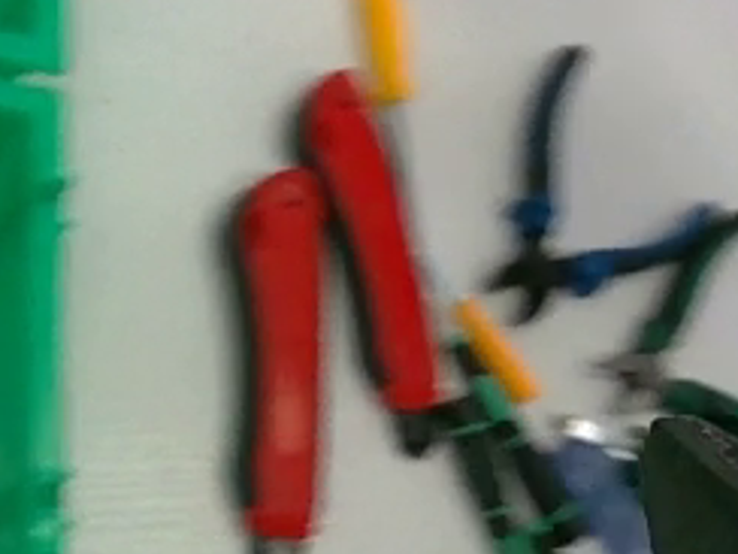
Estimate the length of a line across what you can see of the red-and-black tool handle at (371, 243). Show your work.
True size ≈ 15.1 cm
Edge pixels: (323, 80), (430, 443)
Size in pixels = √((430 - 323)² + (443 - 80)²) = 378 px
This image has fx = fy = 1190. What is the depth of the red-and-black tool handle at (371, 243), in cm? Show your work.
Distance from the camera = focal length · true size / size in pixels = 1190 · 15.1 / 378 = 47.5 cm
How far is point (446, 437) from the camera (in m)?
0.477
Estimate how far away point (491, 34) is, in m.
0.558
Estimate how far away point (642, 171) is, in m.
0.581
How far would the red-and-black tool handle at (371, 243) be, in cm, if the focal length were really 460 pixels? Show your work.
Distance from the camera = focal length · true size / size in pixels = 460 · 15.1 / 378 = 18.4 cm
